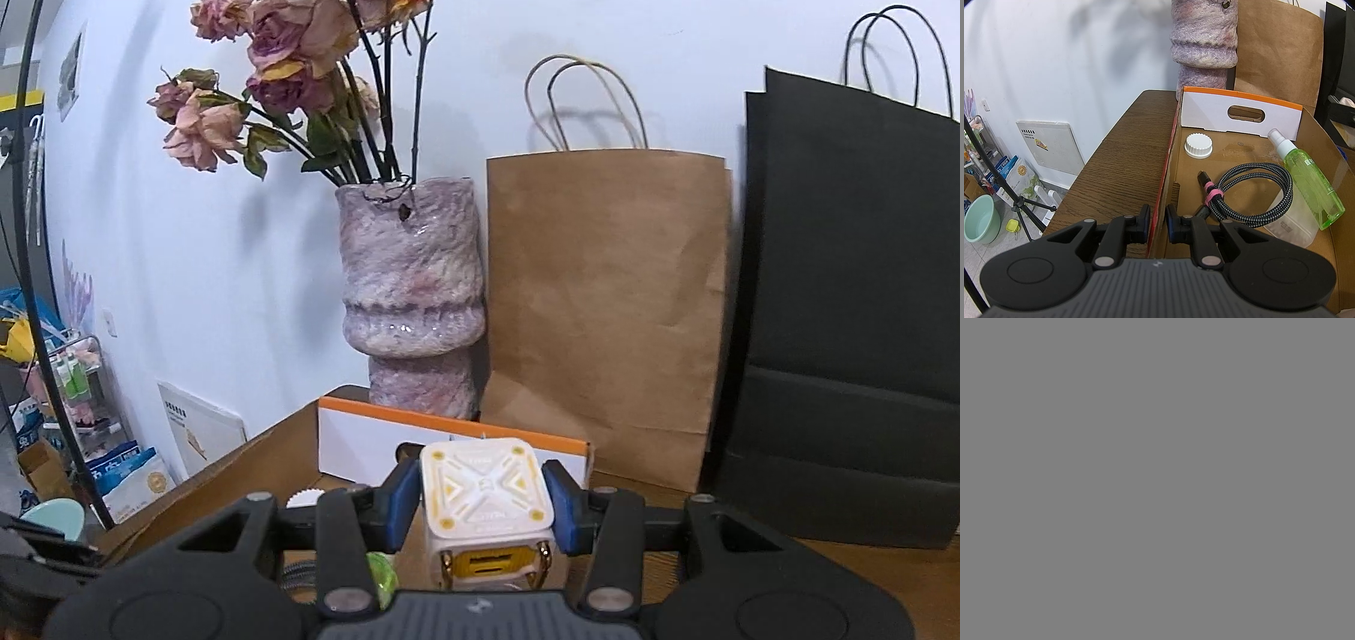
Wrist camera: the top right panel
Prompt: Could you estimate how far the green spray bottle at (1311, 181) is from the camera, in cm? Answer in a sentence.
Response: The estimated depth of the green spray bottle at (1311, 181) from the camera is 12.6 centimetres.

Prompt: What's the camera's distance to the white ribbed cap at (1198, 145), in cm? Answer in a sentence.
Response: The z-distance from the camera to the white ribbed cap at (1198, 145) is 24.4 centimetres.

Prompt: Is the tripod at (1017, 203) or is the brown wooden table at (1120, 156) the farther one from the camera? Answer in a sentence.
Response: In this photo, of the tripod at (1017, 203) and the brown wooden table at (1120, 156), the more distant one is the tripod.

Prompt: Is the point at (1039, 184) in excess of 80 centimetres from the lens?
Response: yes

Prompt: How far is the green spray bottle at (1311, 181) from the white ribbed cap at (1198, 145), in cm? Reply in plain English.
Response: Straight-line distance, the green spray bottle at (1311, 181) to the white ribbed cap at (1198, 145): 15.3 centimetres.

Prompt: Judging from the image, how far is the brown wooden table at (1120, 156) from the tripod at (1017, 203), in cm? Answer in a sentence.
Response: The straight-line distance between the brown wooden table at (1120, 156) and the tripod at (1017, 203) is 54.1 centimetres.

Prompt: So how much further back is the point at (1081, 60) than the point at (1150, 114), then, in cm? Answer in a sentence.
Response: Relative to the camera, the point at (1081, 60) is deeper than the point at (1150, 114) by 9.8 centimetres.

